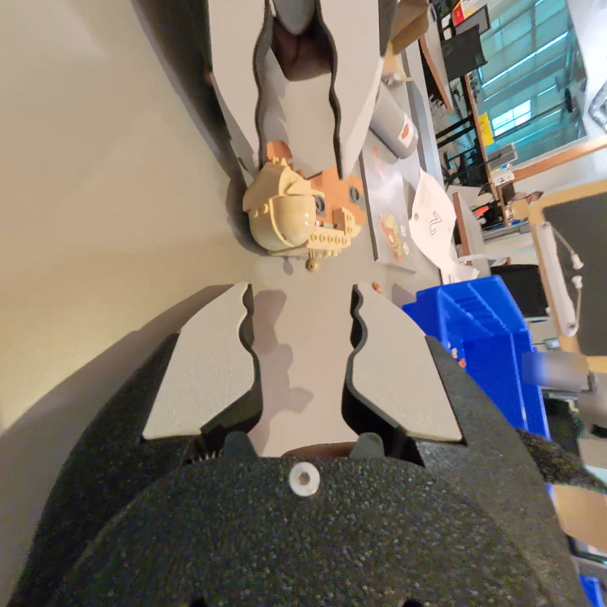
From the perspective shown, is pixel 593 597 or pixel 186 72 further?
pixel 593 597

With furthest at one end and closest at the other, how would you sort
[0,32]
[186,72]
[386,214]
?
[386,214]
[186,72]
[0,32]

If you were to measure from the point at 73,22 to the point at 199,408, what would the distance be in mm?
176

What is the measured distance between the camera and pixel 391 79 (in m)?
0.403

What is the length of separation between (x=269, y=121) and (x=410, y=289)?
269mm

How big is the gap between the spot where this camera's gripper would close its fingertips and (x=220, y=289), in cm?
4.7

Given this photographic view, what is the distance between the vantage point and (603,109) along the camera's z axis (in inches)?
171.46

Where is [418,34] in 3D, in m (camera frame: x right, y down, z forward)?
(0.211, -0.493, 0.467)

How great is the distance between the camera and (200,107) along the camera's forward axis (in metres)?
0.155

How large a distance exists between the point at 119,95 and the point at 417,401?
18.2 centimetres

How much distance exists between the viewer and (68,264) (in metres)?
0.099

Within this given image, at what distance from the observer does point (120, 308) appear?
10.8cm

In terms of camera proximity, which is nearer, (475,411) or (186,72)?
(475,411)

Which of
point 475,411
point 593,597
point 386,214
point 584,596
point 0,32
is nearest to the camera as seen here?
point 584,596

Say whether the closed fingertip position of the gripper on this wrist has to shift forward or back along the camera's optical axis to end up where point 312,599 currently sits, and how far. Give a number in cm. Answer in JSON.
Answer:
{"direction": "back", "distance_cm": 10.7}

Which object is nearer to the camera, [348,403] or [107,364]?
[348,403]

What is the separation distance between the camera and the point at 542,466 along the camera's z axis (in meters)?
0.090

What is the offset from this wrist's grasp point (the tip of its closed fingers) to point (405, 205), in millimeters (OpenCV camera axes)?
(163, -146, 262)

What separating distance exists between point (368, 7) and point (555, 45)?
25.441 ft

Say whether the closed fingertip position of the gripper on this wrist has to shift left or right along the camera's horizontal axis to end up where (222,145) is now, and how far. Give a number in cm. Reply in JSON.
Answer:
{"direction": "left", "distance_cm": 5.1}

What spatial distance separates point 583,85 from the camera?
4554 mm

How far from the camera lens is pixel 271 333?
0.165 meters

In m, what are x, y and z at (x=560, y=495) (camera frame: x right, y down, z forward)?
(1.370, 1.026, 1.360)

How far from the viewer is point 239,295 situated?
0.112m

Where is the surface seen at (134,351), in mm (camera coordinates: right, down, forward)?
(-73, 21, 109)

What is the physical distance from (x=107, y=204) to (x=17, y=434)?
3.56 inches

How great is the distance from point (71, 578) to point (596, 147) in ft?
23.265
